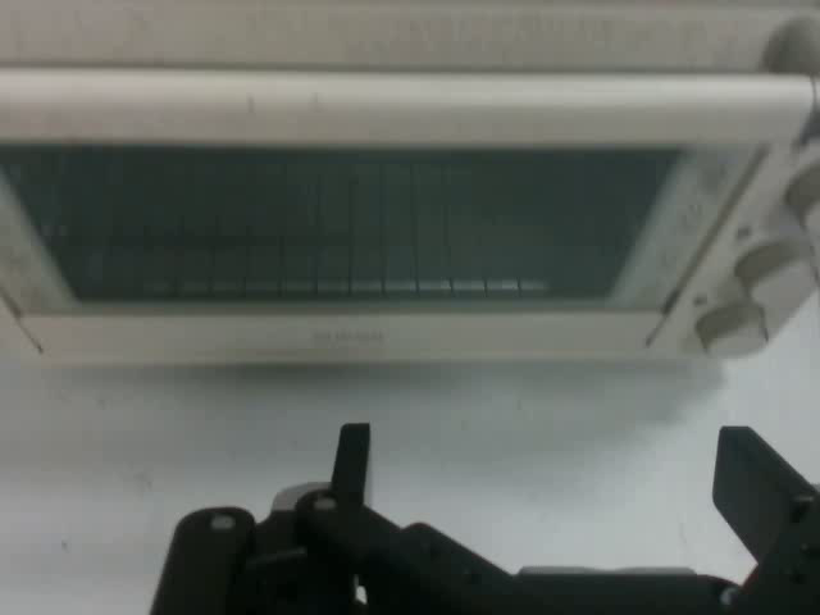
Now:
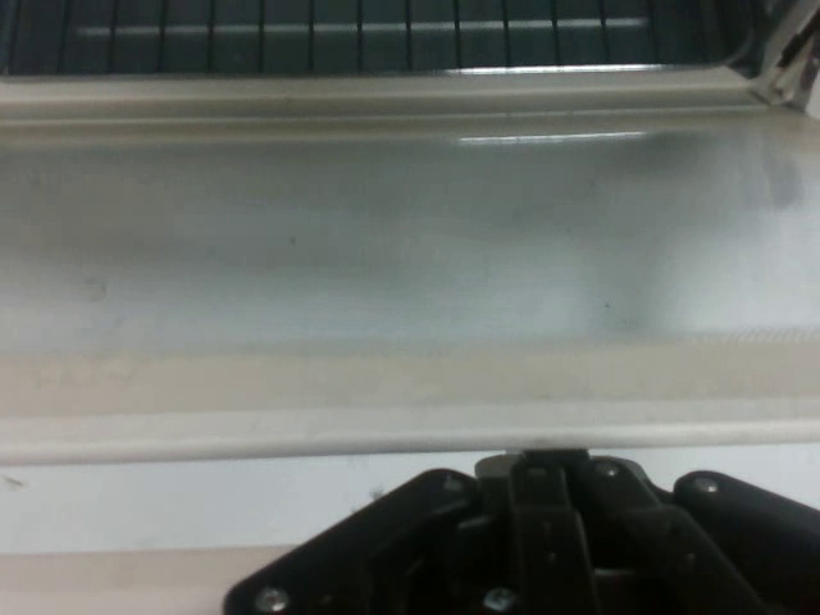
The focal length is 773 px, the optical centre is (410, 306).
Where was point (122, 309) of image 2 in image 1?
[168, 492]
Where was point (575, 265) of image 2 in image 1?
[511, 459]
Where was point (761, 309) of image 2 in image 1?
[650, 494]
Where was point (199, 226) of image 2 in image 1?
[229, 428]
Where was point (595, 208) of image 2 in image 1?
[525, 415]
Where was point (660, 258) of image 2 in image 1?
[574, 454]
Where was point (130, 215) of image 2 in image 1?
[178, 420]
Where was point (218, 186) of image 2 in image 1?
[245, 397]
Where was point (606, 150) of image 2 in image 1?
[533, 373]
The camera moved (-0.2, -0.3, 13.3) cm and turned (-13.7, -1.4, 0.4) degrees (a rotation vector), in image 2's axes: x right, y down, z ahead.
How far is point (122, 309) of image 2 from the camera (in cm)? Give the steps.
Same point in image 1: (168, 492)
Lens distortion: small
Corrected for the turn = (168, 492) rotated by (13.7, 1.4, -0.4) degrees = (196, 305)
Parallax in x = 196 - 122 = 74 px
Pixels from centre = 196 - 410 = -214 px
Depth = (focal length * move right - pixels from centre * move ahead) / parallax = (773 * (-0.2) - (-214) * 13.3) / 74 = (-154.6 - (-2846.2)) / 74 = 2691.6 / 74 = 36.4 cm
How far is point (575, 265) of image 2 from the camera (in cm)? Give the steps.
Same point in image 1: (511, 459)
Lens distortion: small
Corrected for the turn = (511, 459) rotated by (13.7, 1.4, -0.4) degrees = (529, 272)
Parallax in x = 529 - 575 = -46 px
Pixels from centre = 529 - 410 = 119 px
Depth = (focal length * move right - pixels from centre * move ahead) / parallax = (773 * (-0.2) - 119 * 13.3) / (-46) = (-154.6 - 1582.7) / (-46) = -1737.3 / (-46) = 37.8 cm
